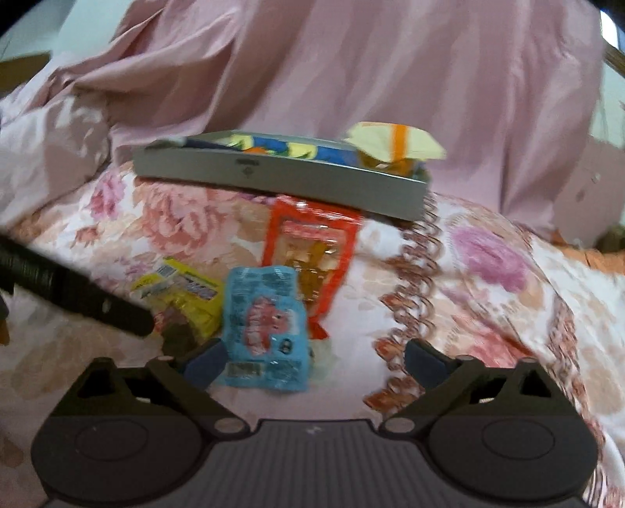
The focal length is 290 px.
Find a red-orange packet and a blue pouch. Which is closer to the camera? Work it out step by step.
Red-orange packet: pixel (311, 237), depth ≈ 25.3 cm
Blue pouch: pixel (265, 332), depth ≈ 19.3 cm
Compare the depths: 19.3 < 25.3
Answer: blue pouch
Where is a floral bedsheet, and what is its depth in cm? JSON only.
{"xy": [459, 279], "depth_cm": 24.1}
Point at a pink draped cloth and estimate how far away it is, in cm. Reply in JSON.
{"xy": [502, 81], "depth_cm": 40.4}
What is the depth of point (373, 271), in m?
0.27
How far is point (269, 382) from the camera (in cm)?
17.9
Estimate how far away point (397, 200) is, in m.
0.24
